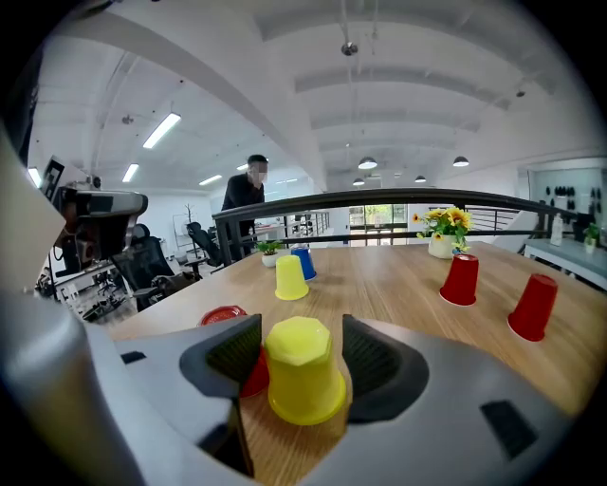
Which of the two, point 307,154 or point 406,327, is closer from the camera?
point 406,327

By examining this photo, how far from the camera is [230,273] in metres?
0.46

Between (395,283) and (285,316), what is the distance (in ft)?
0.80

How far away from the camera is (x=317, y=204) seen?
739 mm

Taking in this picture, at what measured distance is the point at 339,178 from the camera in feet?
21.31

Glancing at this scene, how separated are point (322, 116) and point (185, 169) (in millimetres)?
5217

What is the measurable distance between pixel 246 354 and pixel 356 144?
5.92 meters

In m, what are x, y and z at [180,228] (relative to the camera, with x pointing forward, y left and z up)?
(4.638, 4.808, 0.741)

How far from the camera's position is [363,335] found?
0.07m

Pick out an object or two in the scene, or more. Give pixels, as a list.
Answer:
- yellow cup (304, 381)

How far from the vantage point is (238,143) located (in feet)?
12.35

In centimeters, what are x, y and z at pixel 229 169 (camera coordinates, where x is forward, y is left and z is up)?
(512.8, 303.4, 321.2)

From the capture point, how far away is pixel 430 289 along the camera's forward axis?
9.03 inches

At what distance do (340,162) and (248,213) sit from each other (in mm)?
6353

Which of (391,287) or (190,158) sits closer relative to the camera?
(391,287)

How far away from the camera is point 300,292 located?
11.16 inches

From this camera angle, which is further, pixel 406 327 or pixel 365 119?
pixel 365 119

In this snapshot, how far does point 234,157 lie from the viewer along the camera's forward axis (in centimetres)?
449.4
